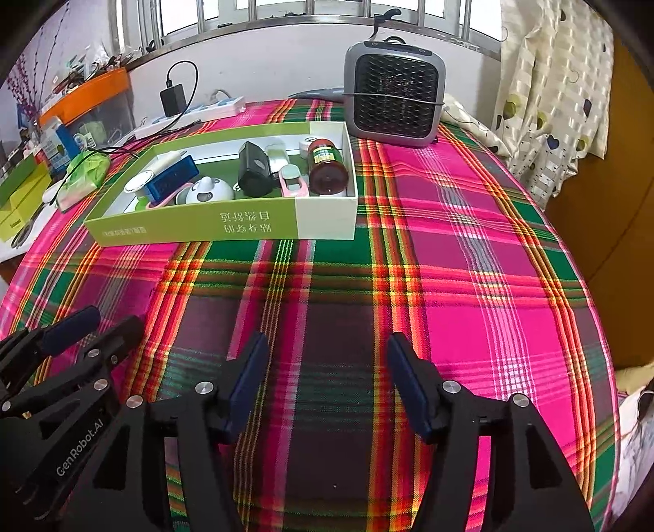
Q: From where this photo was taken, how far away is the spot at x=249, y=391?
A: About 0.082m
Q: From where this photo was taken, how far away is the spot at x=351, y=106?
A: About 0.241m
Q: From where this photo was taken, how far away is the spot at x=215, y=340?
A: About 0.125m
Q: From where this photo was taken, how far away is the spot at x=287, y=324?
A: About 0.131m
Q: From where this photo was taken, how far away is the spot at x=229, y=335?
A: About 0.127m
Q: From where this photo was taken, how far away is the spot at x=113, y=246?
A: About 0.169m
